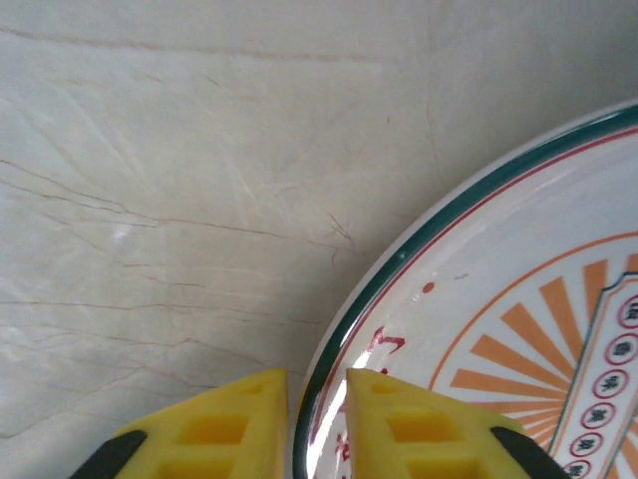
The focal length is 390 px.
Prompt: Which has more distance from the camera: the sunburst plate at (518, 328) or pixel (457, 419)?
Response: the sunburst plate at (518, 328)

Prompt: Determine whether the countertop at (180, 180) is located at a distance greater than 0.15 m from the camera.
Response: no

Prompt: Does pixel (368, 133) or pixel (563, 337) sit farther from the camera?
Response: pixel (563, 337)

